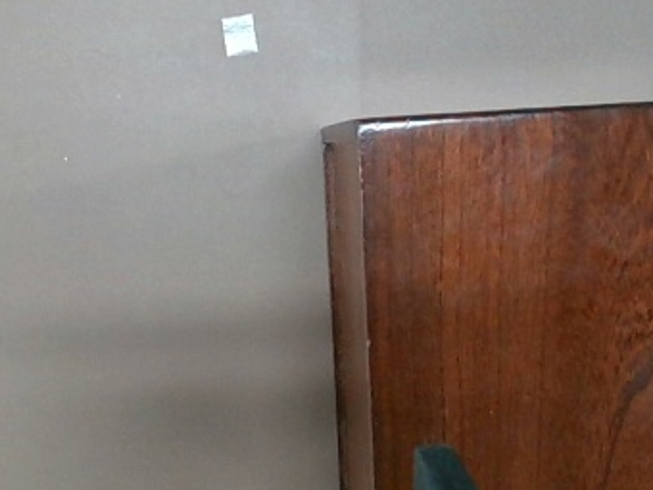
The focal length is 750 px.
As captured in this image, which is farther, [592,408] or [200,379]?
[200,379]

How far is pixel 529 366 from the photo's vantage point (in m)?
0.394

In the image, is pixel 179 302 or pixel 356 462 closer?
pixel 356 462

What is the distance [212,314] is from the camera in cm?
58.8

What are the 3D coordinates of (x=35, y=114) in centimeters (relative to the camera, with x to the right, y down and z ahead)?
(-22.6, -10.2, 55.2)

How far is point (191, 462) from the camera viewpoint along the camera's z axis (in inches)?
23.70

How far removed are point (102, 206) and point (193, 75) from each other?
0.407 feet

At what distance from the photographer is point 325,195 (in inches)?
22.96

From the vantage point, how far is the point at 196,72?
0.561 m

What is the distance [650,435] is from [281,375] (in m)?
0.278

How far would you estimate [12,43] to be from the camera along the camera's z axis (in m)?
0.543

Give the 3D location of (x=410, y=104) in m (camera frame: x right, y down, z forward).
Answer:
(0.063, -0.108, 0.582)

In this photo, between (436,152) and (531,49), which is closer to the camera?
(436,152)

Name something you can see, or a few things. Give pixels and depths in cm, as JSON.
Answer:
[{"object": "box", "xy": [602, 350], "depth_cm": 39.7}]

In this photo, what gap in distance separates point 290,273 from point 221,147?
11.3cm

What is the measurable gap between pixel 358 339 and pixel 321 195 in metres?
0.187

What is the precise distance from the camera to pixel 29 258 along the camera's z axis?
0.567 meters

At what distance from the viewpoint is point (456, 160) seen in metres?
0.377
